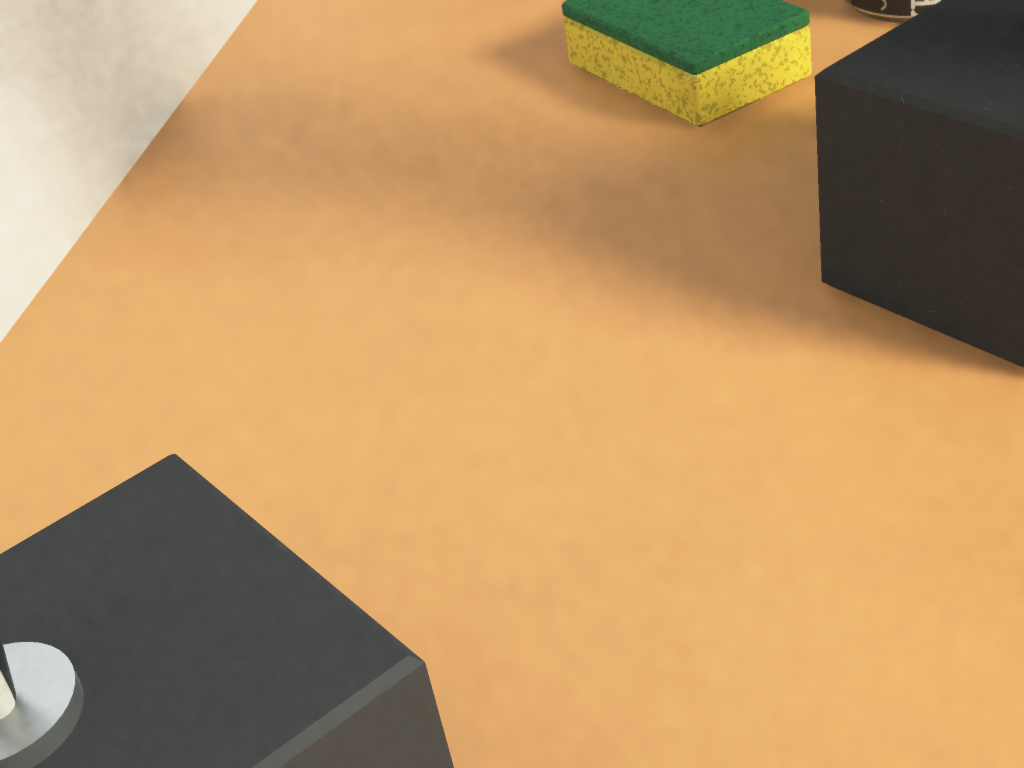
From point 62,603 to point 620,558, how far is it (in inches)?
5.79

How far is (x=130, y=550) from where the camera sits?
1.017ft

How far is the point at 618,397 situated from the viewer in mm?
440

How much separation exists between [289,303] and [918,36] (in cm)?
22.4

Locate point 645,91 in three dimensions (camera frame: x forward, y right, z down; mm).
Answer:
(586, 53, -116)

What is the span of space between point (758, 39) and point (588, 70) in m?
0.08

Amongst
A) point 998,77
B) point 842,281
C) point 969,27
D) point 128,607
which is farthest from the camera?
point 842,281

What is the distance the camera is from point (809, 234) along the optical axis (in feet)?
1.62

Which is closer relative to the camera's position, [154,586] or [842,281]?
[154,586]

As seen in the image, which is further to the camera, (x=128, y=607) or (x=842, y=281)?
(x=842, y=281)

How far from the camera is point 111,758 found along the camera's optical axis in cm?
26.5

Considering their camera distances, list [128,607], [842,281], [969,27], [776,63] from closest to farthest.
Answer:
1. [128,607]
2. [969,27]
3. [842,281]
4. [776,63]

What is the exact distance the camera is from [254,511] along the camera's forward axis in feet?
1.39

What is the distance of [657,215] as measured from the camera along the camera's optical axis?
20.48 inches

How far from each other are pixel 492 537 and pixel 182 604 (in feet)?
0.40

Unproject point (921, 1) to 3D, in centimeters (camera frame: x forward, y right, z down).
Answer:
(60.1, 16.7, -15.6)

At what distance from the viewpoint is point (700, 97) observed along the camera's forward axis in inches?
21.98

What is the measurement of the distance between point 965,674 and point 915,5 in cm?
35.0

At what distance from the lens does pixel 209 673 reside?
27.8cm

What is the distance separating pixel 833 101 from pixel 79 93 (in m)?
0.30

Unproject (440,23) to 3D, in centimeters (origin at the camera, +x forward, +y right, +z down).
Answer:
(68.8, -3.3, -16.8)

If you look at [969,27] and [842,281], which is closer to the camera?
[969,27]

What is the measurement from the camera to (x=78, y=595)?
0.988ft
